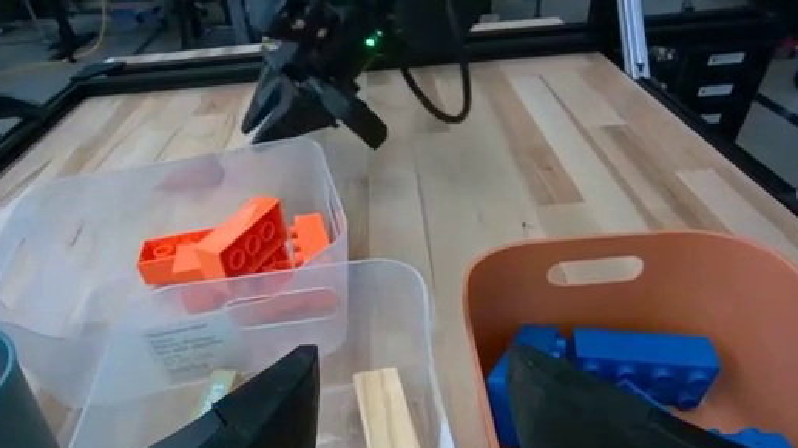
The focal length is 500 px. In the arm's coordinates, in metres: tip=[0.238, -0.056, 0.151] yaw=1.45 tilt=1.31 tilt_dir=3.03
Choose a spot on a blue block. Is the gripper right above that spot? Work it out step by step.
Blue block: pixel (664, 362)
Going straight down, the gripper lands: below the image
Offset right in the image ≈ 0.125 m
Offset up in the image ≈ 0.090 m
Image right, in the arm's axes = (cos(yaw), sin(yaw)) = (cos(1.45), sin(1.45)) = (0.121, 0.993)
Image up, in the arm's axes = (-sin(yaw), cos(yaw)) = (-0.993, 0.121)
Move = offset right * image right + offset up * image up = 0.125 * (0.121, 0.993) + 0.090 * (-0.993, 0.121) = (-0.074, 0.135) m
New position = tip + move = (0.238, -0.056) + (-0.074, 0.135) = (0.164, 0.079) m
Distance to move = sqrt((-0.074)^2 + 0.135^2) = 0.154 m
Lined up (within 0.02 m)? 0.154 >= 0.02, so no
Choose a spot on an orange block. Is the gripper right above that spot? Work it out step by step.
Orange block: pixel (243, 241)
Going straight down, the gripper lands: below the image
Offset right in the image ≈ -0.089 m
Offset up in the image ≈ 0.186 m
Image right, in the arm's axes = (cos(yaw), sin(yaw)) = (cos(1.45), sin(1.45)) = (0.121, 0.993)
Image up, in the arm's axes = (-sin(yaw), cos(yaw)) = (-0.993, 0.121)
Move = offset right * image right + offset up * image up = -0.089 * (0.121, 0.993) + 0.186 * (-0.993, 0.121) = (-0.195, -0.066) m
New position = tip + move = (0.238, -0.056) + (-0.195, -0.066) = (0.043, -0.122) m
Distance to move = sqrt((-0.195)^2 + (-0.066)^2) = 0.206 m
Lined up (within 0.02 m)? 0.206 >= 0.02, so no
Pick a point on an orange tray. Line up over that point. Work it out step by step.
Orange tray: pixel (716, 286)
Going straight down, the gripper lands: below the image
Offset right in the image ≈ 0.156 m
Offset up in the image ≈ 0.116 m
Image right, in the arm's axes = (cos(yaw), sin(yaw)) = (cos(1.45), sin(1.45)) = (0.121, 0.993)
Image up, in the arm's axes = (-sin(yaw), cos(yaw)) = (-0.993, 0.121)
Move = offset right * image right + offset up * image up = 0.156 * (0.121, 0.993) + 0.116 * (-0.993, 0.121) = (-0.096, 0.169) m
New position = tip + move = (0.238, -0.056) + (-0.096, 0.169) = (0.142, 0.113) m
Distance to move = sqrt((-0.096)^2 + 0.169^2) = 0.194 m
Lined up before moving (within 0.02 m)? 0.194 >= 0.02, so no
